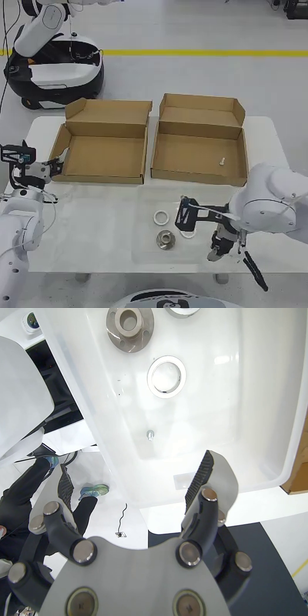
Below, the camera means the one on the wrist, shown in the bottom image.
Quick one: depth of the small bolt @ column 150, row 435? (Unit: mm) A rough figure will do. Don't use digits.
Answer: Two hundred thirty-four millimetres
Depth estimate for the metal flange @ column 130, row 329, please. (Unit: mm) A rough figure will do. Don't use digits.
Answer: One hundred forty-one millimetres
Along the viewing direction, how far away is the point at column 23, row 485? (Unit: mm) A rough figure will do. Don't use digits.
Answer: Seven hundred thirty-seven millimetres
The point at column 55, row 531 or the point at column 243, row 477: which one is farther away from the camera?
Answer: The point at column 243, row 477
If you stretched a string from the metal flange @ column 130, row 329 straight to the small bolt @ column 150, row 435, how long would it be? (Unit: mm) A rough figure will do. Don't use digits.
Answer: One hundred forty millimetres
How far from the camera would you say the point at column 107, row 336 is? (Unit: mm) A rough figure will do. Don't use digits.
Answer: One hundred fifty-seven millimetres
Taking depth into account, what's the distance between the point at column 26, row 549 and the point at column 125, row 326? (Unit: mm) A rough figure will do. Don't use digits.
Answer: Two hundred twelve millimetres
